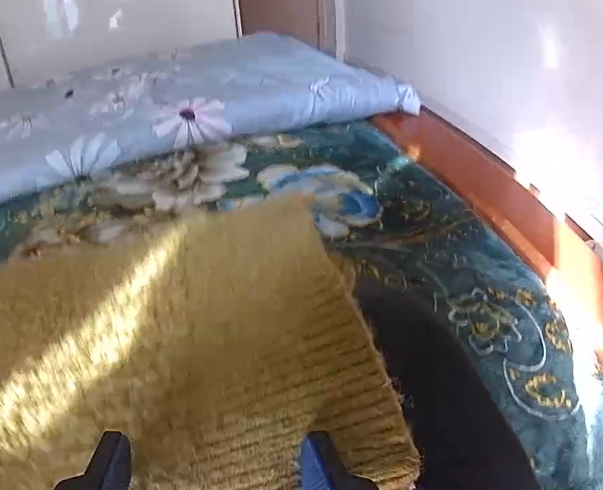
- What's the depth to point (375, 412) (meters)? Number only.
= 0.130
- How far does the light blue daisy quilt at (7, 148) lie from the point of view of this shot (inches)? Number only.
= 26.9
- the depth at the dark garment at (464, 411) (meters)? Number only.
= 0.182
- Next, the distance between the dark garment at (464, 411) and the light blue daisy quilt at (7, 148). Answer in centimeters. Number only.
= 86.7
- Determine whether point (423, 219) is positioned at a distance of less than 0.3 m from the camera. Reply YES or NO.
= NO
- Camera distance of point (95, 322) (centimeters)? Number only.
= 17.7
